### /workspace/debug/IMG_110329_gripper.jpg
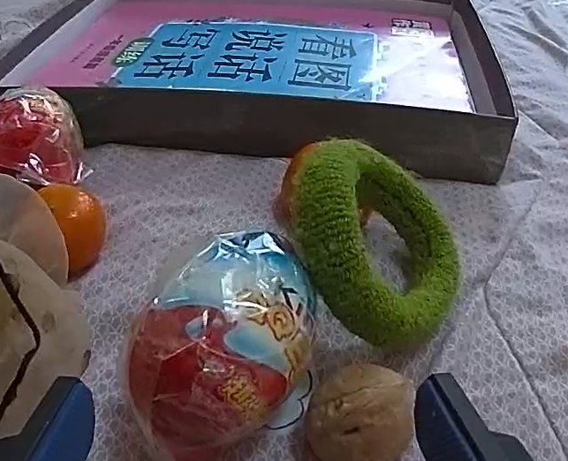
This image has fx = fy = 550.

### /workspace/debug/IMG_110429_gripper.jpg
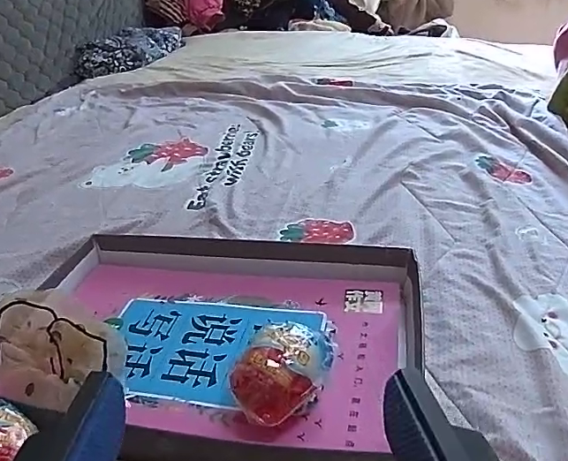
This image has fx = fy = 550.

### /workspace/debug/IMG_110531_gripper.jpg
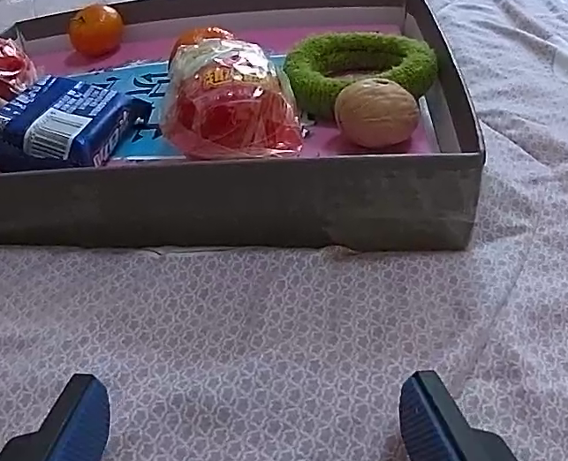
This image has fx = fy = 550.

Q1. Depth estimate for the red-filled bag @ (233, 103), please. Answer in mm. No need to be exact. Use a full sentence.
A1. The distance between the lens and the red-filled bag @ (233, 103) is 193 mm.

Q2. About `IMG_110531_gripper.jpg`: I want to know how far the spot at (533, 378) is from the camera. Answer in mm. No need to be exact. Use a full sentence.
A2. From where the picture was taken, the spot at (533, 378) is about 134 mm away.

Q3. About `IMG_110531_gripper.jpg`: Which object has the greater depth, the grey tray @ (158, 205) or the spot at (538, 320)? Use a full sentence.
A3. As for the grey tray @ (158, 205) and the spot at (538, 320), the farther away is the grey tray @ (158, 205).

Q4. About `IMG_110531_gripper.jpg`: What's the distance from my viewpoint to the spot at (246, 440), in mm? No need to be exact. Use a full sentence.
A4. The estimated depth of the spot at (246, 440) from the camera is 129 mm.

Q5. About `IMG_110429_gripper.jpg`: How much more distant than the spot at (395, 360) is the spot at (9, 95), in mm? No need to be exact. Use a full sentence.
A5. Taking the spot at (395, 360) as the reference, the spot at (9, 95) is farther away by 758 mm.

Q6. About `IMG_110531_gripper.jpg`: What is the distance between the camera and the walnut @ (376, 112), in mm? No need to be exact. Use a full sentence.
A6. Measured from the camera, the walnut @ (376, 112) is 206 mm away.

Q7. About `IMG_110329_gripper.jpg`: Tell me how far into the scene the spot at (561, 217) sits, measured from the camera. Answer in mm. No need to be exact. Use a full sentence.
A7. The depth of the spot at (561, 217) is 235 mm.

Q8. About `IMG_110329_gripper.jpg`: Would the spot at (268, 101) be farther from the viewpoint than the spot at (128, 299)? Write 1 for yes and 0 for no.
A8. 1

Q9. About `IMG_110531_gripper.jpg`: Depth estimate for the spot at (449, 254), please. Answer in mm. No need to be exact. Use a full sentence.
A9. The distance between the camera and the spot at (449, 254) comes out to 179 mm.

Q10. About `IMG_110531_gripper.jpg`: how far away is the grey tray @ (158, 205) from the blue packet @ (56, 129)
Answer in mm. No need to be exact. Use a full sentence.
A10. The direct distance between the blue packet @ (56, 129) and the grey tray @ (158, 205) works out to 67 mm.

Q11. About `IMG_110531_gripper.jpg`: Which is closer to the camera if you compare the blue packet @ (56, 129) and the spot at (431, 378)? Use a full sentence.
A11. The nearer to the camera, of the blue packet @ (56, 129) and the spot at (431, 378), is the spot at (431, 378).

